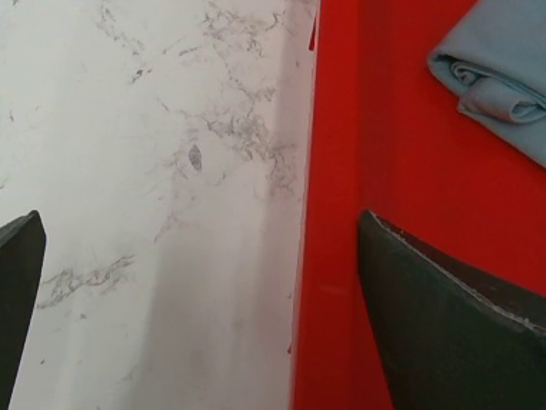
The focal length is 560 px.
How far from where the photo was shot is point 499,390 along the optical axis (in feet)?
0.28

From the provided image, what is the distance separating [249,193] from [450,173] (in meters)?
0.09

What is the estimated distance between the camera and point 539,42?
26.8 centimetres

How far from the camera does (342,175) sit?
15.9cm

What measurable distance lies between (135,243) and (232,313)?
0.05 meters

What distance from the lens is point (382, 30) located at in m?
0.29

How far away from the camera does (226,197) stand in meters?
0.24

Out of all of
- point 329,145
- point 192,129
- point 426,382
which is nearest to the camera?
point 426,382

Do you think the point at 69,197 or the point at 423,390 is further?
the point at 69,197

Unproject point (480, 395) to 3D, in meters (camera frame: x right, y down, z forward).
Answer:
(0.031, 0.028, 0.091)

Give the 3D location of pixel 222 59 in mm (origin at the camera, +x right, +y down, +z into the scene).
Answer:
(-25, -73, 274)

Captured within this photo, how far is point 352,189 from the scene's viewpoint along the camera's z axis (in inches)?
6.18

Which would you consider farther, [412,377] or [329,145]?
[329,145]

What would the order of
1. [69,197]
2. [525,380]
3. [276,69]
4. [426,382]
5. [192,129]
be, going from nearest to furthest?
[525,380], [426,382], [69,197], [192,129], [276,69]

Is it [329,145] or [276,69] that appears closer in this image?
[329,145]

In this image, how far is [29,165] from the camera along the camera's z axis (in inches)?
9.17

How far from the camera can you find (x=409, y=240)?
0.417ft

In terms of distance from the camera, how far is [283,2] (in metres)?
0.30

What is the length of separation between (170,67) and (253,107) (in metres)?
0.05

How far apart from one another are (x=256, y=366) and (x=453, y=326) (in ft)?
0.40

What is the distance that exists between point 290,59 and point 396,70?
0.170ft

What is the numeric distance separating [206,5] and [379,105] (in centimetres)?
10.7

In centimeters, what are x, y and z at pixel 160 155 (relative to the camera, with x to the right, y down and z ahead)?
(-5.0, -2.2, 24.4)
